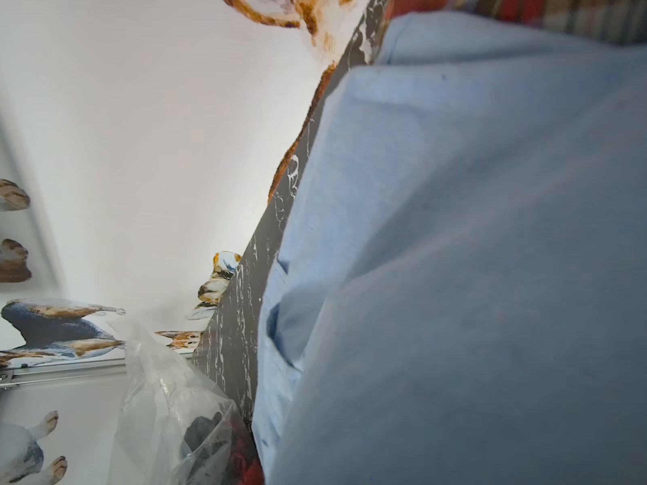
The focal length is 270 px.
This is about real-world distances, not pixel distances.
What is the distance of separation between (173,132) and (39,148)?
0.125 metres

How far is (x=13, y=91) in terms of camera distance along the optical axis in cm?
23.8

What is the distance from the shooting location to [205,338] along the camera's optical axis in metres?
0.650

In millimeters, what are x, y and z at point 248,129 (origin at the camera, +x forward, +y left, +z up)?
(306, 82, 116)

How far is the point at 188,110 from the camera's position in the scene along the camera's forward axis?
27.6 cm

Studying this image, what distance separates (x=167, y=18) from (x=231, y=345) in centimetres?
38.3

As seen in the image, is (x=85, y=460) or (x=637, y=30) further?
(x=85, y=460)

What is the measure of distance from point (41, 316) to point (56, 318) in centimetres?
2.2

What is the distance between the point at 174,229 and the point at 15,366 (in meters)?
0.640

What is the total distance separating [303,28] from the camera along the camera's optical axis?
0.238m

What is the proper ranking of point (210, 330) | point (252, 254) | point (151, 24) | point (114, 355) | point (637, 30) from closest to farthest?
point (637, 30), point (151, 24), point (252, 254), point (210, 330), point (114, 355)

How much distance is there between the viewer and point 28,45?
0.711 feet

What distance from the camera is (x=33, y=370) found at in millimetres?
688

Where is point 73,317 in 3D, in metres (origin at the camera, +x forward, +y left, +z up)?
(0.553, 0.491, -0.138)

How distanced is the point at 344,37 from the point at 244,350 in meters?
0.360

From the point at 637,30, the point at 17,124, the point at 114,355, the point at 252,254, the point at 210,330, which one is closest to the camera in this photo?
the point at 637,30

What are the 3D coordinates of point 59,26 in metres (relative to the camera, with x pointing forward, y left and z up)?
(0.211, 0.195, 0.149)

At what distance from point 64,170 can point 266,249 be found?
224 mm

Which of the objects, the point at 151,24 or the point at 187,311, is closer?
the point at 151,24

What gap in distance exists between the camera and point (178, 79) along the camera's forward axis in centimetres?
25.3

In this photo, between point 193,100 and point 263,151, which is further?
point 263,151

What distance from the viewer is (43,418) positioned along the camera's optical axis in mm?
667

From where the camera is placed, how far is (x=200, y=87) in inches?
10.32
